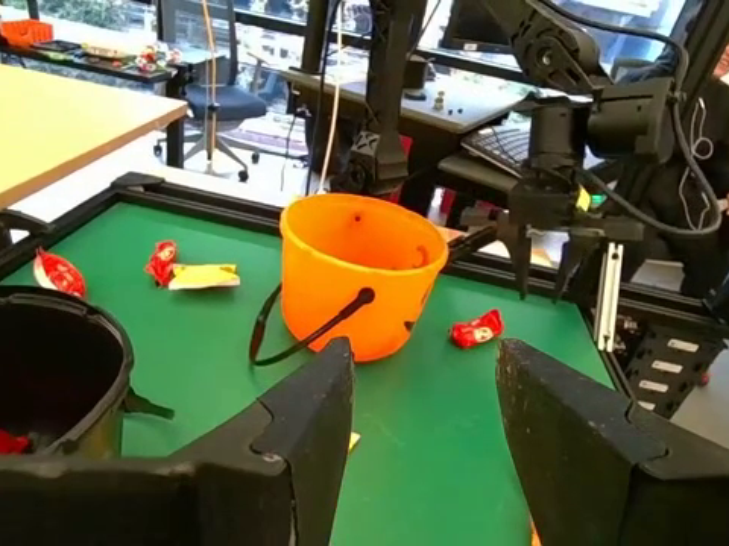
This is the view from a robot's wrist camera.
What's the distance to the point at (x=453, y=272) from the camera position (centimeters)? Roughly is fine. About 75 cm.
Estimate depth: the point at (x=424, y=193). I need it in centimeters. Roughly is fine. About 111 cm.
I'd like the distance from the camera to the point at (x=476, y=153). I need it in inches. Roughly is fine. About 40 in.
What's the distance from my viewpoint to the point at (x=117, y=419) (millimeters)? About 288 mm.
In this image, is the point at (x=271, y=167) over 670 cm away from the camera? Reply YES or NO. NO.
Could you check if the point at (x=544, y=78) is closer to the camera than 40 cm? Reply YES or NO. NO.
